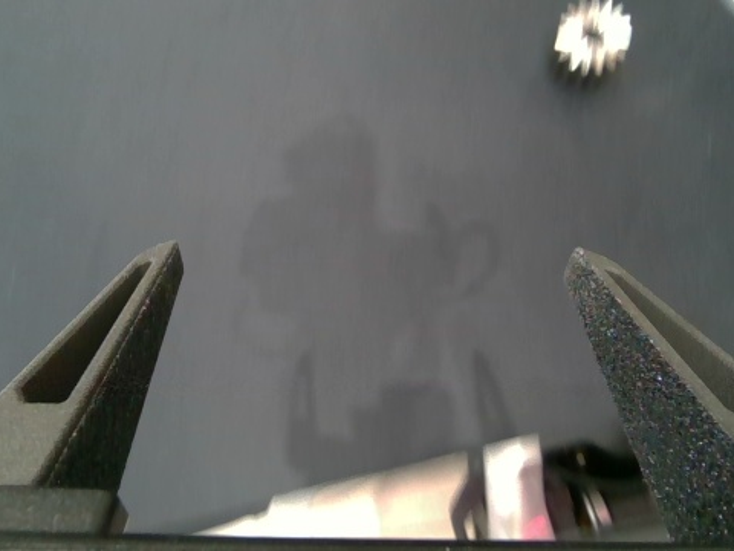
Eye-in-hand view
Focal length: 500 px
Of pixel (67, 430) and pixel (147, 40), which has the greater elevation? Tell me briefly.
Pixel (67, 430) is higher.
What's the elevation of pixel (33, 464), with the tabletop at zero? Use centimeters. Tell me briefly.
It's 24.8 cm up.
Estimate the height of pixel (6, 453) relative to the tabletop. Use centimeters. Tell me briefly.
Its height is 24.7 cm.
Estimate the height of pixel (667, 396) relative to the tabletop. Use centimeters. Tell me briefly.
It's 21.9 cm up.
